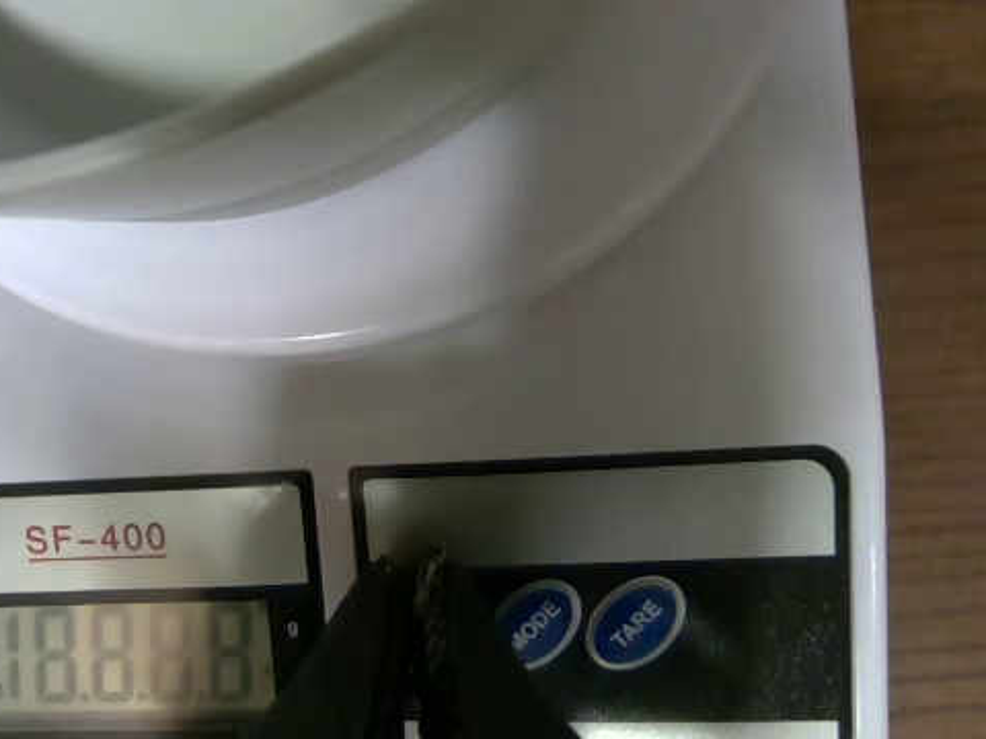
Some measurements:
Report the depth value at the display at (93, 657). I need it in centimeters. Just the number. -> 10.2
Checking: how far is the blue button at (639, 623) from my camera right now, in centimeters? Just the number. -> 9.4
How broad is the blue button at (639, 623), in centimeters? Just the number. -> 1.6
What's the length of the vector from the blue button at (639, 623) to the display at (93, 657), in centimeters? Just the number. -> 8.2
